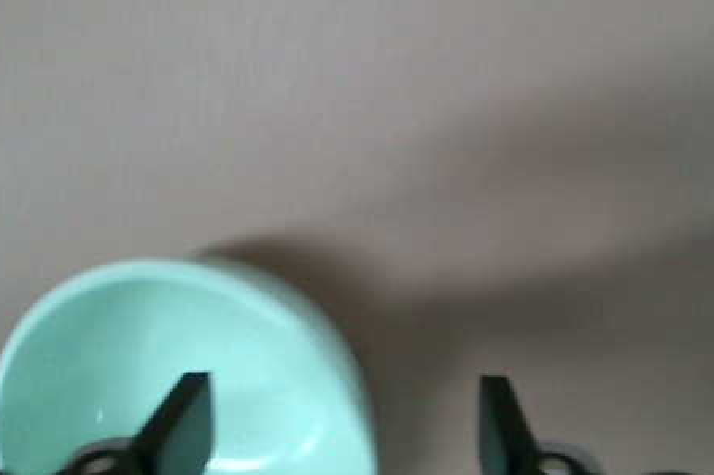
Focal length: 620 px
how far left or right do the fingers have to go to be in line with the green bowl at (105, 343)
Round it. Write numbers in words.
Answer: four inches left
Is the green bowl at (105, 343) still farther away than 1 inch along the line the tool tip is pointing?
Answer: yep
